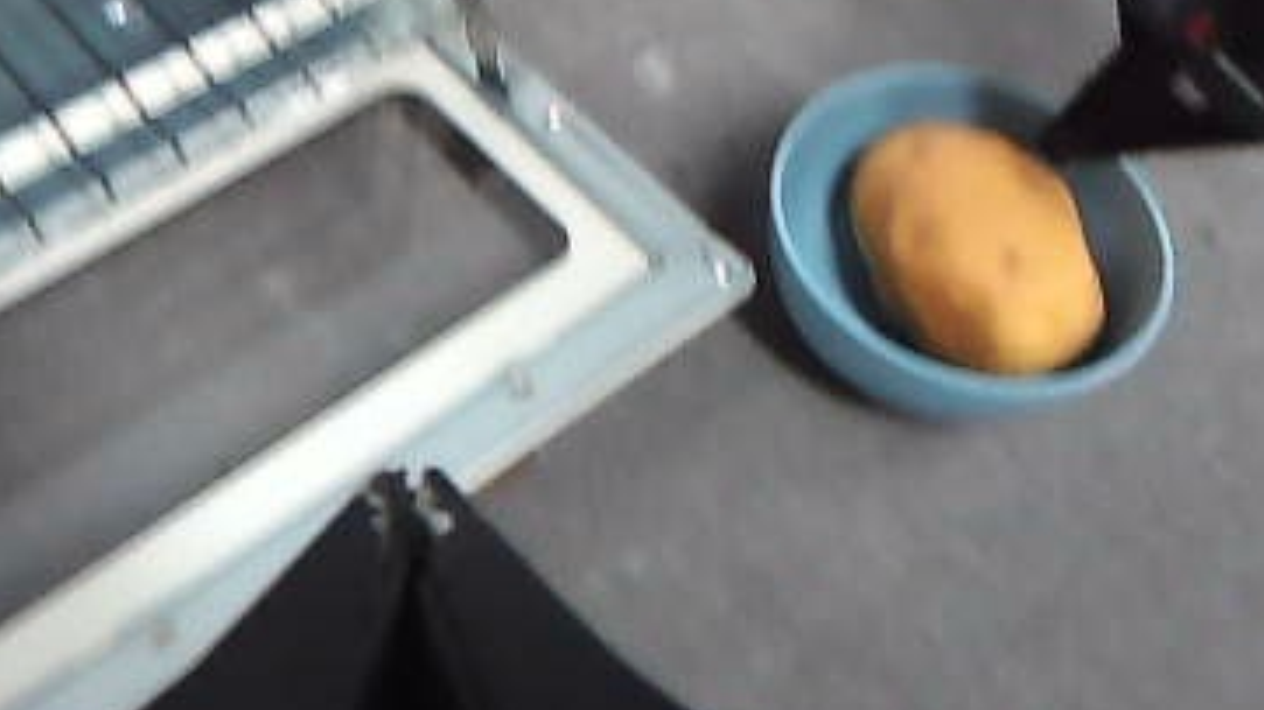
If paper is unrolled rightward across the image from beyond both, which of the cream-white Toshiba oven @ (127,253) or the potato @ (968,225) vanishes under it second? the potato
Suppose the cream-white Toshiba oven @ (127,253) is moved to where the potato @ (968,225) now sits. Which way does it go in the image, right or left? right
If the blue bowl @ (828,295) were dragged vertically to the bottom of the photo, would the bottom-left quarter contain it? no
